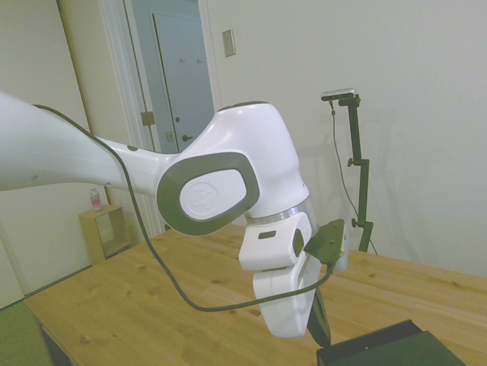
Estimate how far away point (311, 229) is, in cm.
35.2
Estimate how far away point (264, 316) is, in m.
0.320
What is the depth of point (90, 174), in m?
0.384
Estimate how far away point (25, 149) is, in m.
0.294
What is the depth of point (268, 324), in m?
0.320
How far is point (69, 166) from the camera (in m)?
0.359
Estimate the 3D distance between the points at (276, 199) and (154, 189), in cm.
18.0
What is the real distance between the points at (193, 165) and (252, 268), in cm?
12.5
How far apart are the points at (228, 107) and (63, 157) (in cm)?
19.9
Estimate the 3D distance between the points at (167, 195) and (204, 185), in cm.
3.9
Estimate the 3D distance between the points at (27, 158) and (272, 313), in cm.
29.4
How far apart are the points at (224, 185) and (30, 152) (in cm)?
19.7
